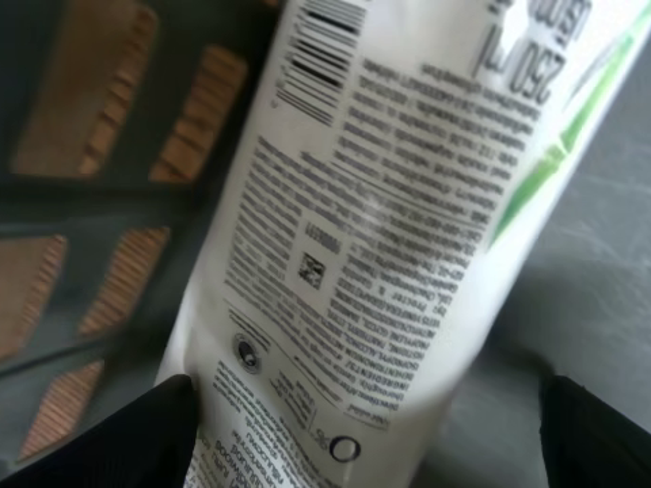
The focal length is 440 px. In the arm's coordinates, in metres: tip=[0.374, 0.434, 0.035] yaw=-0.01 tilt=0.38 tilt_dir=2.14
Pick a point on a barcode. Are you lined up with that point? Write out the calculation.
Barcode: pixel (330, 21)
Where the gripper would land: (362, 401)
Offset right in the picture ≈ -0.001 m
Offset up in the picture ≈ 0.070 m
Picture right, in the arm's axes = (cos(yaw), sin(yaw)) = (cos(-0.01), sin(-0.01)) = (1.000, -0.010)
Picture up, in the arm's axes = (-sin(yaw), cos(yaw)) = (0.010, 1.000)
Move = offset right × picture right + offset up × picture up = -0.001 × (1.000, -0.010) + 0.070 × (0.010, 1.000) = (0.000, 0.070) m
Target = tip + move = (0.374, 0.434) + (0.000, 0.070) = (0.374, 0.504) m
Distance to move = √(0.000² + 0.070²) = 0.070 m
Lined up (within 0.02 m)? 0.070 ≥ 0.02, so no
